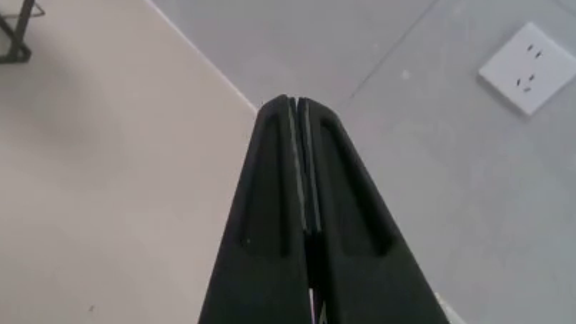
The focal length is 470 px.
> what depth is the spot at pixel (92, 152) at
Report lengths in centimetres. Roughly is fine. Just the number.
44
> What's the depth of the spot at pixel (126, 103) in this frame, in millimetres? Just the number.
510
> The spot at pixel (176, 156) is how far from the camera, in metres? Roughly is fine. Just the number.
0.51
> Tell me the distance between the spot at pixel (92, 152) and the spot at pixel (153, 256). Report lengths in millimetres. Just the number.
119
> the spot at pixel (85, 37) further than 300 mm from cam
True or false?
True.
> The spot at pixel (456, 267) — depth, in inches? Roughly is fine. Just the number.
30
